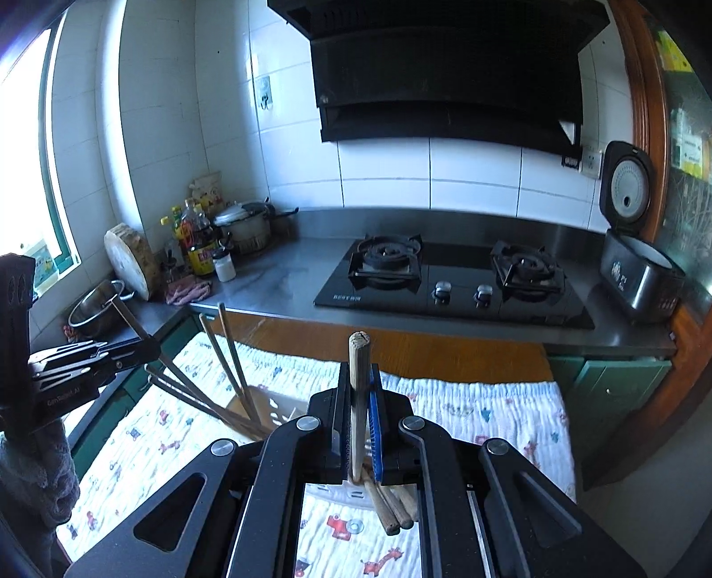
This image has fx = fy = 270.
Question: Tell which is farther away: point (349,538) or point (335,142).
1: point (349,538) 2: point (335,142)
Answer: 2

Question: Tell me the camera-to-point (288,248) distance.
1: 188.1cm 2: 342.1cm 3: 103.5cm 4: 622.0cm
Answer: 3

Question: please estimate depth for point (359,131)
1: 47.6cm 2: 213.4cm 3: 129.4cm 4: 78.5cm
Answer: 4

